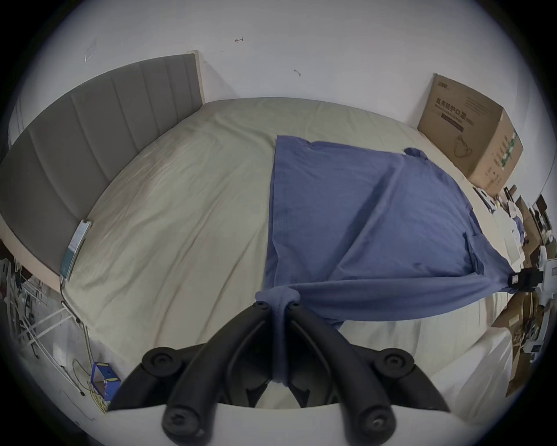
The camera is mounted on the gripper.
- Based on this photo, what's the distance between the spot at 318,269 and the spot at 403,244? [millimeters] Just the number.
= 145
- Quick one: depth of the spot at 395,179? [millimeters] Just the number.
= 286
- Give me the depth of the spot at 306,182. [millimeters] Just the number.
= 289
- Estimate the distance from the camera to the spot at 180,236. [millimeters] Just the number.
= 223
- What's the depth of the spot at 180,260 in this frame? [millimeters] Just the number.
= 200
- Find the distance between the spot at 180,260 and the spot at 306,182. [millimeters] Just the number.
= 241
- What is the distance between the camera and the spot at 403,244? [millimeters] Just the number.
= 205
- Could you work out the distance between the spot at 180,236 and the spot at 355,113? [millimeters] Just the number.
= 907
